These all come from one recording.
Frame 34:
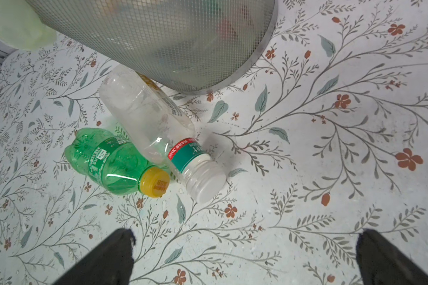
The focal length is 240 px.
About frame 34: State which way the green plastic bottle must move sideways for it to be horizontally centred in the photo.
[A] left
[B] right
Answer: B
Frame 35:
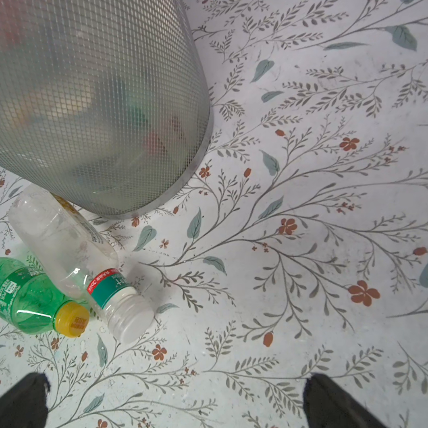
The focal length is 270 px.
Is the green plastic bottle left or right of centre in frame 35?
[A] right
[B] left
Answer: B
